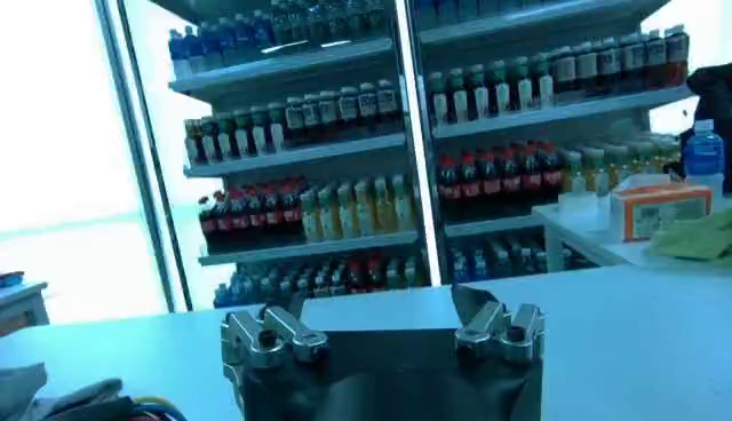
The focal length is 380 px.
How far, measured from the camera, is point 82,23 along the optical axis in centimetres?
180.2
